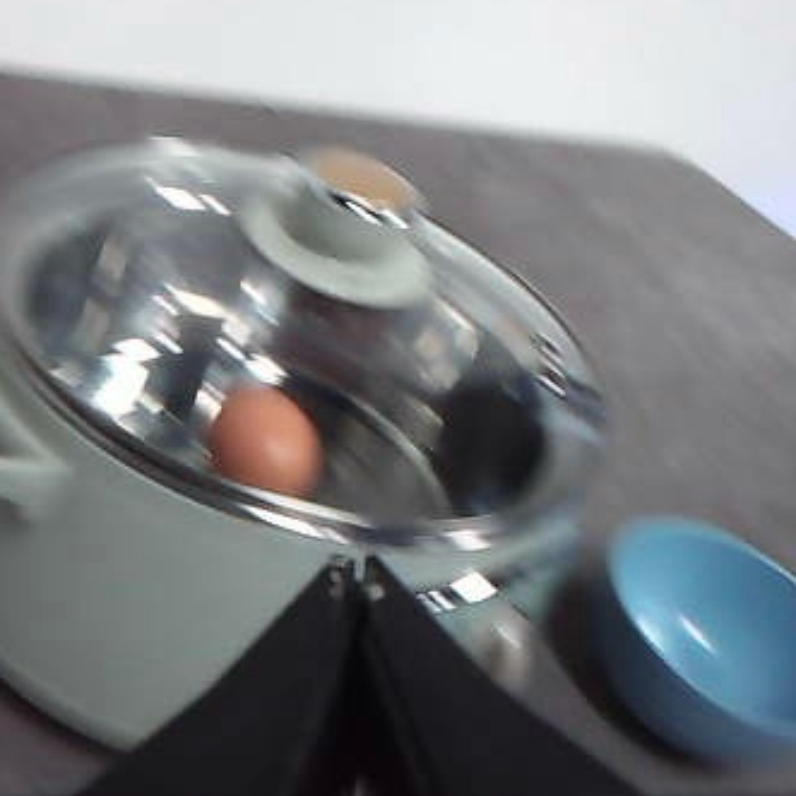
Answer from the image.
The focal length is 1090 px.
What up/down adjustment of the end effector, in its own frame, centers it on the plate at (x=734, y=636)? I need it in centimetres. Roughly is fine. Format: JSON Positive means up. -> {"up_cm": -23}
Quick check: fingertips to the plate at (x=734, y=636), along the approach axis, how far? I need it in centimetres. Roughly is fine. Format: JSON -> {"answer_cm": 33}
Give the straight-line distance between the reddish-brown egg at (x=268, y=438) and the tool tip. I need it in centimetres. Roughly is fine. Format: JSON -> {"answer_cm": 28}
Robot self-check: advance 9 cm in gripper direction; still short of the steamer at (x=85, y=563)? Format: JSON -> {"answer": true}
How far do the fingertips need to slide left or right to match up with the steamer at (x=85, y=563)? I need it in centimetres. Roughly is fine. Format: JSON Use signs: + is right. -> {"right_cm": -8}
left or right for the plate at (x=734, y=636)
Format: JSON -> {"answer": "right"}
